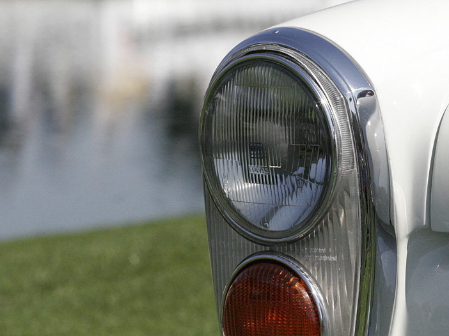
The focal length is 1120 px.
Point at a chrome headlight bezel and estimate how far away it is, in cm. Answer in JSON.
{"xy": [331, 120], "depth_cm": 100.5}
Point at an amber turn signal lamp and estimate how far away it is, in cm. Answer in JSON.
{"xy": [272, 326], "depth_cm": 106.6}
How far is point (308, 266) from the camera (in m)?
1.051
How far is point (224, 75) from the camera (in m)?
1.060
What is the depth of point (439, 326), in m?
1.044
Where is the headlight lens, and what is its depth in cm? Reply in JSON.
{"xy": [268, 147], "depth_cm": 104.1}
